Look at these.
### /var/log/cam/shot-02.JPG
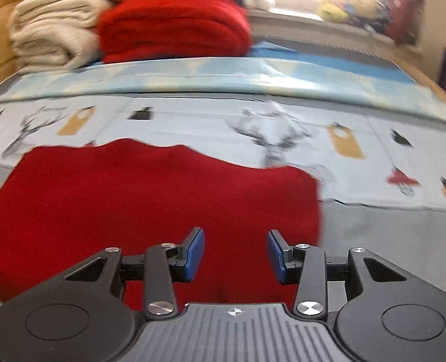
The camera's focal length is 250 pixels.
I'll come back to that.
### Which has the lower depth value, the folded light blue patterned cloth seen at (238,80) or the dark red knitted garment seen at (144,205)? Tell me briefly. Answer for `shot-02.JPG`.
Looks like the dark red knitted garment.

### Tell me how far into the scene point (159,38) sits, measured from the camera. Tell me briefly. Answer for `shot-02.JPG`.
Roughly 0.767 m from the viewpoint.

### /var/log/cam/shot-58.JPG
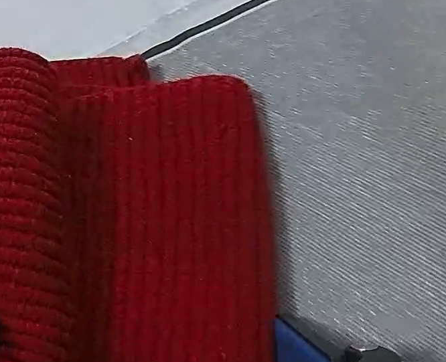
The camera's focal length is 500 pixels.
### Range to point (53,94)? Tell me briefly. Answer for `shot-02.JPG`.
Estimated at 0.661 m.

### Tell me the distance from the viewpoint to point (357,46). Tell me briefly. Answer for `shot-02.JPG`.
Depth: 1.084 m.

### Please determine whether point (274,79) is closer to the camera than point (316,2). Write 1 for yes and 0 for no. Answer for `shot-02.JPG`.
1

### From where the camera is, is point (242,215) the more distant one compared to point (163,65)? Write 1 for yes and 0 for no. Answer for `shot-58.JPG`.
0

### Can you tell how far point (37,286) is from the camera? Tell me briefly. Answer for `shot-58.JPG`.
0.135 m, roughly.

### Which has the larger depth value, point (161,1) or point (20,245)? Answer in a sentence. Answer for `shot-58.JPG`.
My answer is point (161,1).

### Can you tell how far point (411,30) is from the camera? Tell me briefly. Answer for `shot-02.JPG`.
Looks like 0.913 m.

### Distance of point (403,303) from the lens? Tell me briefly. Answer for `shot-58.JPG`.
Roughly 0.150 m.

